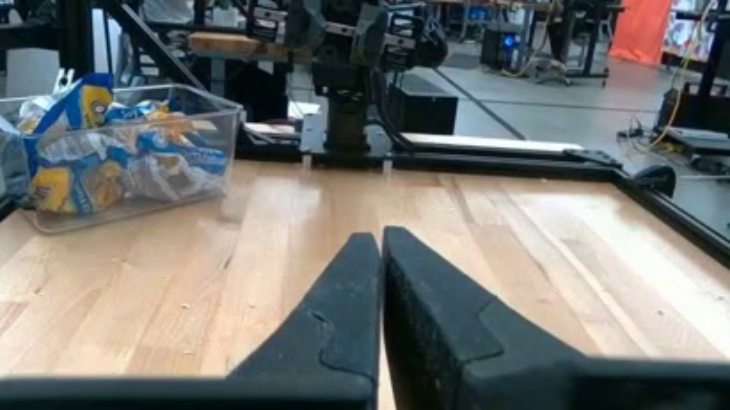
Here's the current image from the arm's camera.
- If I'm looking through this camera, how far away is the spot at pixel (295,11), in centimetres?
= 57.7
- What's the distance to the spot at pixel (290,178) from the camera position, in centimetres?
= 70.7
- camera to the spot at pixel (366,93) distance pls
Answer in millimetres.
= 747
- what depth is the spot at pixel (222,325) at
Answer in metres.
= 0.417
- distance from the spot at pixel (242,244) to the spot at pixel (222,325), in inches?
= 5.1
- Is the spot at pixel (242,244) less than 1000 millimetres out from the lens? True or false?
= true
